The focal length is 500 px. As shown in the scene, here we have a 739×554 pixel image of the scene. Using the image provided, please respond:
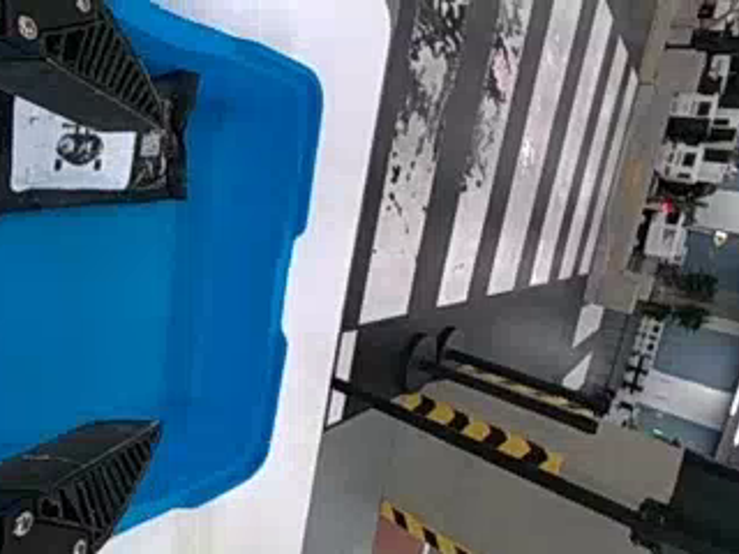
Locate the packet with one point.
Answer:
(72, 146)

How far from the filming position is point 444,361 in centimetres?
297.7

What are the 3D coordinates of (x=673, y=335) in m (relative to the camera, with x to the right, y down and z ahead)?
(7.110, 1.385, 12.019)

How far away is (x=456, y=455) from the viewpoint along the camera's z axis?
250.6cm

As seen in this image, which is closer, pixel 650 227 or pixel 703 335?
pixel 650 227

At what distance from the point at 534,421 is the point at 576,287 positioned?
11.360 feet

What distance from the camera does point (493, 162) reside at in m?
2.83

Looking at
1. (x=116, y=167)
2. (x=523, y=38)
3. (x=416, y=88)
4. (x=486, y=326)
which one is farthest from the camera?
(x=486, y=326)

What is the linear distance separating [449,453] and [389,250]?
1.12 m

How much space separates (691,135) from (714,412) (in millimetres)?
6809

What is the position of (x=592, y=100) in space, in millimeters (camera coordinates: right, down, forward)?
(1857, -1481, 4245)

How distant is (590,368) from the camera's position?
839.5cm

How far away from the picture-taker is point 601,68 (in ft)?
13.98

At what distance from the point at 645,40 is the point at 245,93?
6.35 metres

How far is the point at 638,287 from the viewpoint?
652.2 centimetres

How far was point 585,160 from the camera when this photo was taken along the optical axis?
15.060 ft

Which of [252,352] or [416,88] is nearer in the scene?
[252,352]

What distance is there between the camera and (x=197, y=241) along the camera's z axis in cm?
38.6
